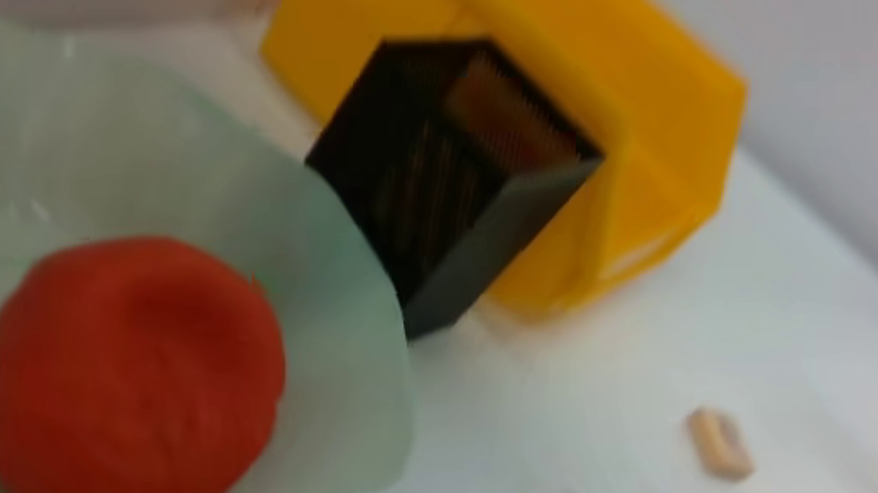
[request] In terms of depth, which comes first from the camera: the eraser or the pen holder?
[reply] The pen holder
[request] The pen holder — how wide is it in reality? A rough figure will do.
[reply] 0.10 meters
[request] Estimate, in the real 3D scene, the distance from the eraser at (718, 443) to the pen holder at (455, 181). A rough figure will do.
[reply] 0.22 meters
